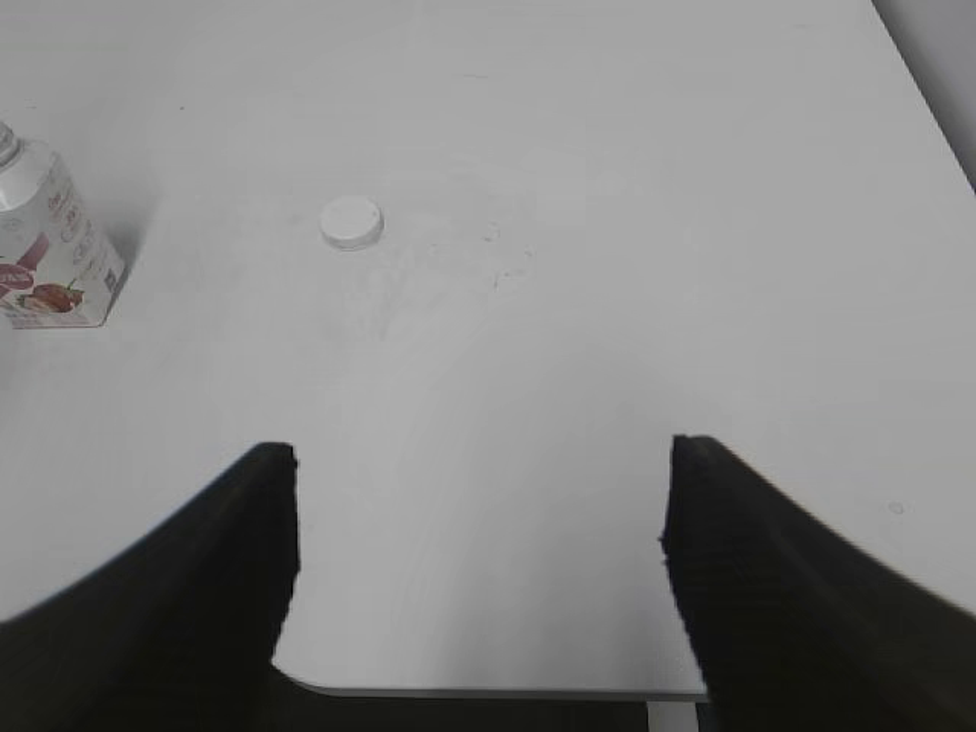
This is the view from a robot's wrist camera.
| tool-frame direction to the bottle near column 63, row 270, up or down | down |
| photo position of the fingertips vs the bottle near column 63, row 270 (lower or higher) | lower |
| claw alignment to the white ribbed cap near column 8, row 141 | left by 22.8 centimeters, up by 0.8 centimeters |
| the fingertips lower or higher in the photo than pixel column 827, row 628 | higher |
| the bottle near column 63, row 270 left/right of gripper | left |
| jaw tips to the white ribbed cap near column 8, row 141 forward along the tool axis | 28.4 centimeters |
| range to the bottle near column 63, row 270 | 41.3 centimeters |
